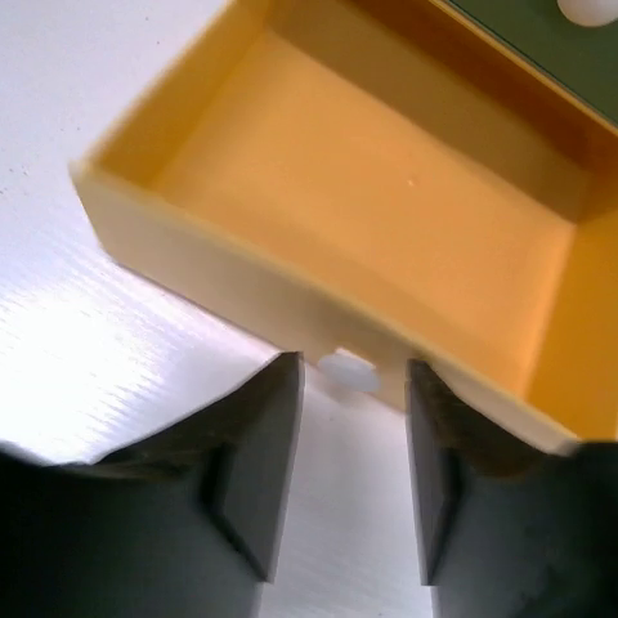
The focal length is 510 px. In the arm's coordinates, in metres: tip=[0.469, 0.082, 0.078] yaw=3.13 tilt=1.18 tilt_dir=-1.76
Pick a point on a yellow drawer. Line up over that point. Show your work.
Yellow drawer: at (349, 174)
Where the gripper would land: (297, 390)
Gap right in the picture ≈ 0.018 m
Gap up in the picture ≈ 0.097 m
Picture right, in the arm's axes = (cos(yaw), sin(yaw)) = (cos(3.13), sin(3.13)) = (-1.000, 0.012)
Picture up, in the arm's axes = (-sin(yaw), cos(yaw)) = (-0.012, -1.000)
Move = gap right × picture right + gap up × picture up = 0.018 × (-1.000, 0.012) + 0.097 × (-0.012, -1.000) = (-0.019, -0.097) m
Target = tip + move = (0.469, 0.082) + (-0.019, -0.097) = (0.450, -0.015) m
Length of the move = √((-0.019)² + (-0.097)²) = 0.099 m
Lined up before the move (within 0.02 m)? 0.099 ≥ 0.02, so no
